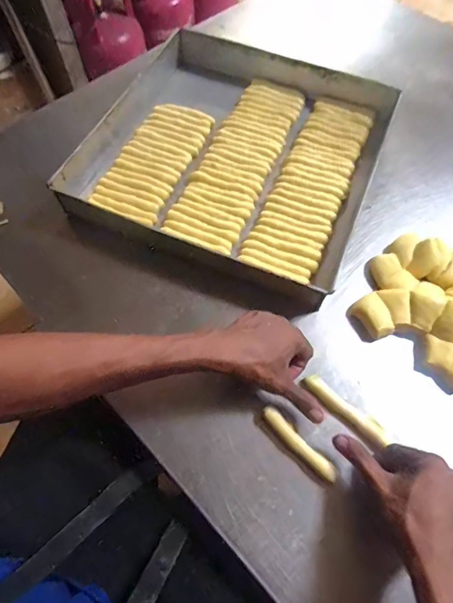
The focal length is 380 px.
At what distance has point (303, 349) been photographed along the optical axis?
16.99 inches

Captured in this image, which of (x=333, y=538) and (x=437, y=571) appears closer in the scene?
(x=437, y=571)

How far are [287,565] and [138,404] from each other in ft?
0.76

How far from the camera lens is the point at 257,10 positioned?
850 mm

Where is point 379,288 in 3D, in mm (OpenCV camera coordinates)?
(210, -18, 524)

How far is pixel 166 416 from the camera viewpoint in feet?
1.49

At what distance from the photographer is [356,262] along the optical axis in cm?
54.5

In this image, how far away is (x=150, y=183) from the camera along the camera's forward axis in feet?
1.93

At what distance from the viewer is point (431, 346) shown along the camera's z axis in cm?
46.6

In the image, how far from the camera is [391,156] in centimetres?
62.9

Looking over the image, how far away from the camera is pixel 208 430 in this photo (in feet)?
1.48

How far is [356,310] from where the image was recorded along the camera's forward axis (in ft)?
1.64

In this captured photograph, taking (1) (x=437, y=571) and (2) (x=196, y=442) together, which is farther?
(2) (x=196, y=442)

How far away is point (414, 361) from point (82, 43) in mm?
1831

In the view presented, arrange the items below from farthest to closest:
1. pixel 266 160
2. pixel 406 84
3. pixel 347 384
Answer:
pixel 406 84 → pixel 266 160 → pixel 347 384

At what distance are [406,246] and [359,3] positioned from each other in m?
0.69

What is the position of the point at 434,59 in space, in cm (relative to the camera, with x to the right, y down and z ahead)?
(43.7, -50.9, 80.1)

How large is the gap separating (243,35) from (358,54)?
0.857 feet

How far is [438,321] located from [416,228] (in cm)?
17.4

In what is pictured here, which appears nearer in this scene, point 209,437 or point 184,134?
point 209,437

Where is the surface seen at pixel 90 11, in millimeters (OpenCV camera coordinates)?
(-522, -1115, 1462)

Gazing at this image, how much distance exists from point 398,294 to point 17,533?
0.51 metres

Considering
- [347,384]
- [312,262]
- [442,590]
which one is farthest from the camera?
[312,262]
